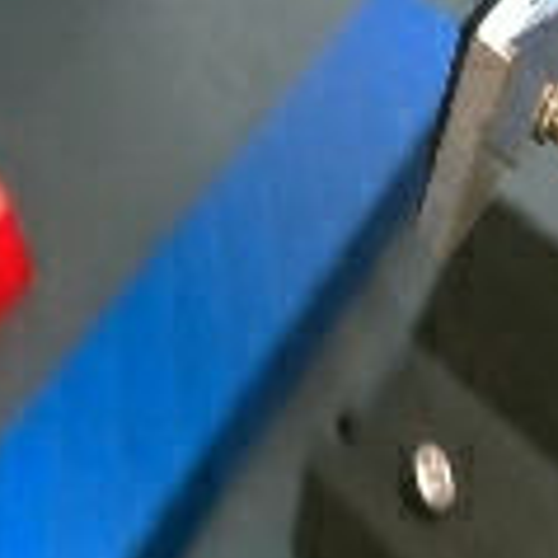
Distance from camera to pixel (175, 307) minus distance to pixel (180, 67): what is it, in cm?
-8.2
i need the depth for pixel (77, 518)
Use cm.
16.1
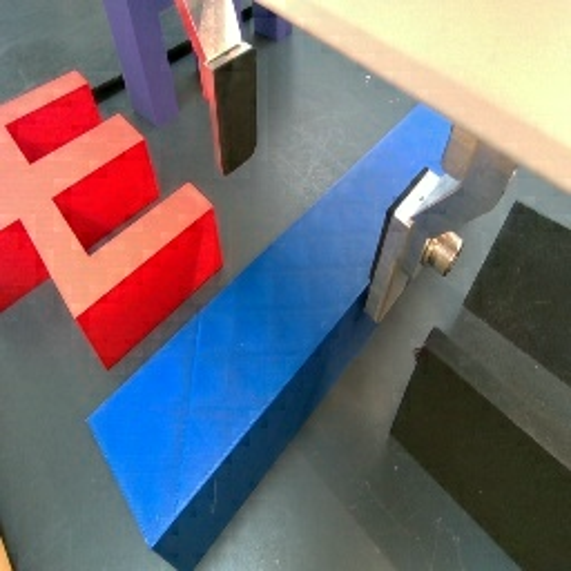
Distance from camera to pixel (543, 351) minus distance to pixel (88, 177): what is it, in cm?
-3.7
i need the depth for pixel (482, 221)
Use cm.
19.1
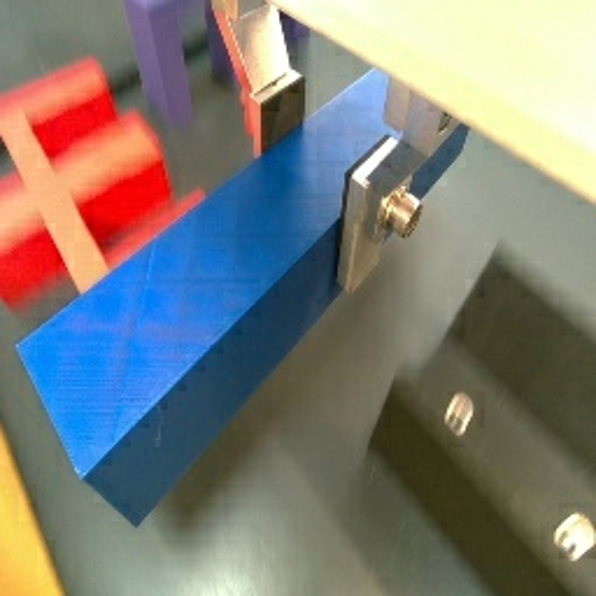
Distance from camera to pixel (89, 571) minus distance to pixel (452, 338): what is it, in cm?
-3.9
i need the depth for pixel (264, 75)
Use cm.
12.6
